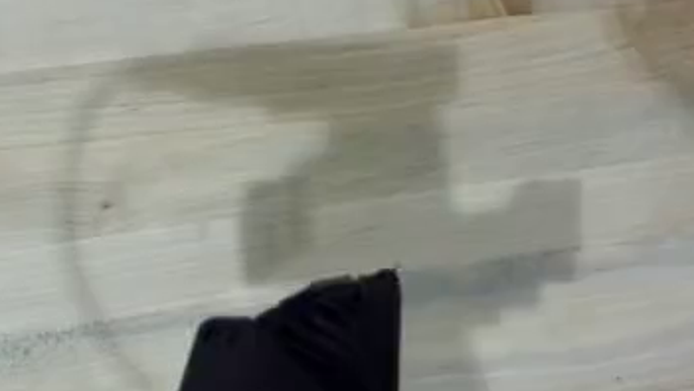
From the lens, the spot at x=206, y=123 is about 15.8 in away.
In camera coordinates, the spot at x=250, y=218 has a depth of 16.1 in.
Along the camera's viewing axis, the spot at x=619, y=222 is 16.7 in out.
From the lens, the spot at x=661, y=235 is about 16.8 in away.
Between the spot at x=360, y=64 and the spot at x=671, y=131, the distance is 7.5 in.
